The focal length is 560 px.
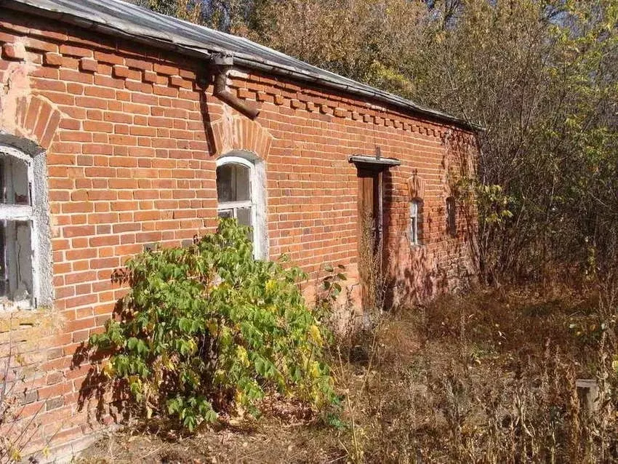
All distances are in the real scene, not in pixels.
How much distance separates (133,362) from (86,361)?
1.19ft

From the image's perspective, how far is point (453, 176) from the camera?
34.7ft

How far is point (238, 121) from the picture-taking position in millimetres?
5570

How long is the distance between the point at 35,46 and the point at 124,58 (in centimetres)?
73

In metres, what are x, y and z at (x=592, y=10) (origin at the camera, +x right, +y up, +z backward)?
(5.57, 4.35, -11.02)

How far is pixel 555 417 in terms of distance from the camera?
12.1 ft

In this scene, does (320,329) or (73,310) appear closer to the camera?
(73,310)

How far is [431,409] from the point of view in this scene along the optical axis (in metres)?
4.32

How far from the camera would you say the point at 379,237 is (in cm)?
859

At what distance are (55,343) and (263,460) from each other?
172 cm

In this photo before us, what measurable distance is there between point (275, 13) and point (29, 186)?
59.1 feet

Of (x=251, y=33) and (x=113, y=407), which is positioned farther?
(x=251, y=33)

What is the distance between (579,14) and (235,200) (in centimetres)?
767

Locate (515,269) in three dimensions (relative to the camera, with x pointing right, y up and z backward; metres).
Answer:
(3.95, -0.72, -10.77)

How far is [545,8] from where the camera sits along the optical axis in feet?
38.2

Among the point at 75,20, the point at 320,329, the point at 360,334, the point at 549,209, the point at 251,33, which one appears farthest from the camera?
the point at 251,33

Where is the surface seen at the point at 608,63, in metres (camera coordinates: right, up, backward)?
(6.05, 3.40, -11.33)

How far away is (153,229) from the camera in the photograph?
473 cm

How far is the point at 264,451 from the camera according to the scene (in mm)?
4270

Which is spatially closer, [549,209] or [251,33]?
[549,209]

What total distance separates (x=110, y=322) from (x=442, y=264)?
23.4ft

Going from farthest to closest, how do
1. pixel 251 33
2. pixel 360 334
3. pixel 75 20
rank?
pixel 251 33 → pixel 360 334 → pixel 75 20

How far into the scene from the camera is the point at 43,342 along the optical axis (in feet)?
12.9
